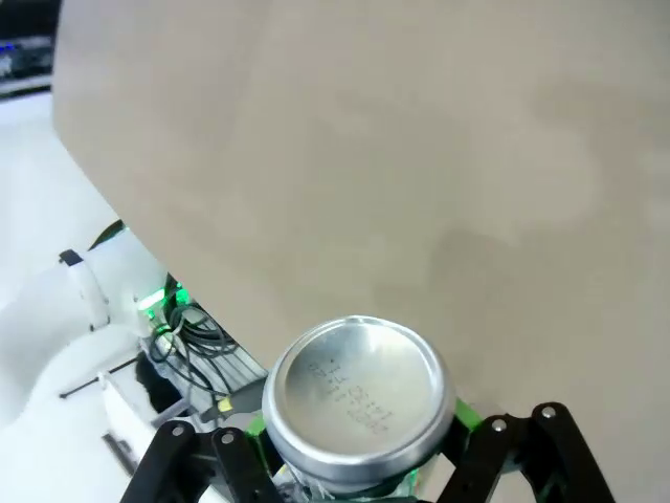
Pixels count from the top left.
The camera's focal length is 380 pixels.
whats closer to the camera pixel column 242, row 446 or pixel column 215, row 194 pixel column 242, row 446
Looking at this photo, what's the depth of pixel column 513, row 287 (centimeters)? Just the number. 16.4
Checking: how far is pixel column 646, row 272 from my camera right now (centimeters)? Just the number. 12.5
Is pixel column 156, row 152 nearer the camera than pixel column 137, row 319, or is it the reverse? pixel column 156, row 152
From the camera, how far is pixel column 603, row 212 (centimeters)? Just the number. 13.0
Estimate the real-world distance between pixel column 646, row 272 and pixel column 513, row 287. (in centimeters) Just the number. 6.4
